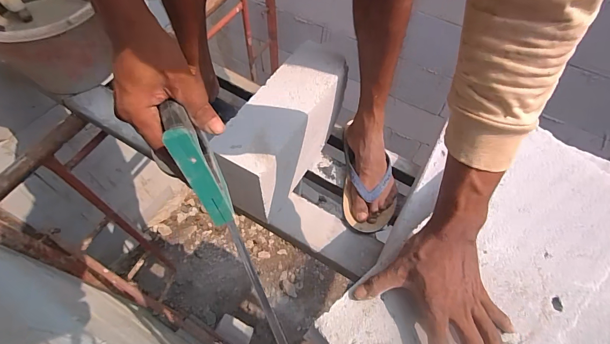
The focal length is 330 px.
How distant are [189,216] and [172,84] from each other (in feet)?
8.117

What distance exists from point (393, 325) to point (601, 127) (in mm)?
1352

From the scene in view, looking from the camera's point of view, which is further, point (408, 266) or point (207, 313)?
point (207, 313)

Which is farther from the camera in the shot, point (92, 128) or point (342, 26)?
point (342, 26)

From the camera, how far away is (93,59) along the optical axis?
0.801 meters

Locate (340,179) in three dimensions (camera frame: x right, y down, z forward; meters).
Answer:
(0.077, 0.017, 0.718)

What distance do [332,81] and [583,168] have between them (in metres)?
0.421

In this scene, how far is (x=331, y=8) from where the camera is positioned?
148.5cm

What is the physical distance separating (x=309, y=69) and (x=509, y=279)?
1.463 ft

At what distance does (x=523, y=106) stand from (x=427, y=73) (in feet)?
3.996

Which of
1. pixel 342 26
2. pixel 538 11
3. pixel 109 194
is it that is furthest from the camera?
pixel 109 194

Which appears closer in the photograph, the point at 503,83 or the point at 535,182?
the point at 503,83

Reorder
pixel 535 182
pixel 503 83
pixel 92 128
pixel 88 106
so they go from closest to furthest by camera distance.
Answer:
pixel 503 83 → pixel 535 182 → pixel 88 106 → pixel 92 128

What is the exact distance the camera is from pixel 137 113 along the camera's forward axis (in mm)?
288

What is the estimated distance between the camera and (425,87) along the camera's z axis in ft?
4.640

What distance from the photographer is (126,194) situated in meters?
2.087

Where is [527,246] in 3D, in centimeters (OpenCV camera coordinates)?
(29.6, 9.9, 43.9)

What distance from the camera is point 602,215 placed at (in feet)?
1.551

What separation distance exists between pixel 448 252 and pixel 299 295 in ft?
6.601

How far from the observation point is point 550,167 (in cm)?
51.1

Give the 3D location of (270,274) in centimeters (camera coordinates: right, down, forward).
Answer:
(-23.9, 70.9, 227.4)

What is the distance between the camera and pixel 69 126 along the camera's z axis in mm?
842

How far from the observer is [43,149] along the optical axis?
789 millimetres
